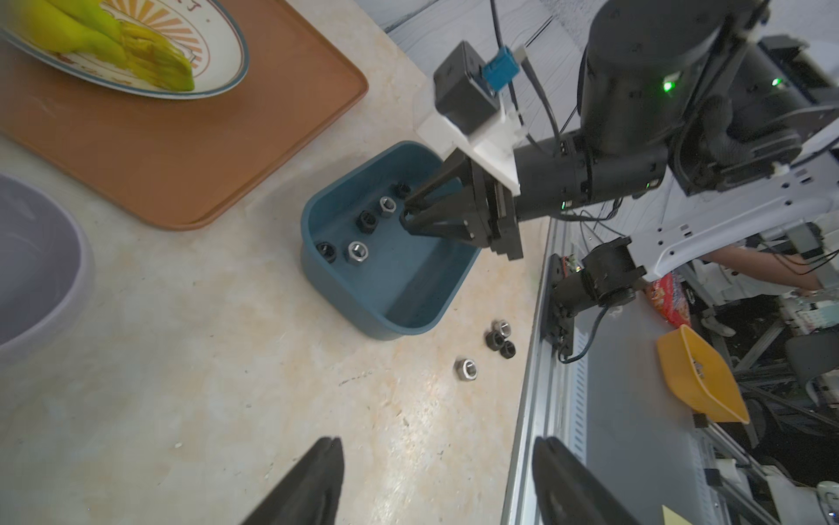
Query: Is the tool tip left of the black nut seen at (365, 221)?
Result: Nope
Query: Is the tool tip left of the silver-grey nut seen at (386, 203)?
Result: Nope
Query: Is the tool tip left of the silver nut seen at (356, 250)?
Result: Nope
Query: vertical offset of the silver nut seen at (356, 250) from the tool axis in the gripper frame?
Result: Down: 40 mm
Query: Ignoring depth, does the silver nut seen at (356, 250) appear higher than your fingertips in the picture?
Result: Yep
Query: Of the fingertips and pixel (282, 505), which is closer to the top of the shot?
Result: The fingertips
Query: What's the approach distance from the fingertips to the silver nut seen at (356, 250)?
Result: 257 mm
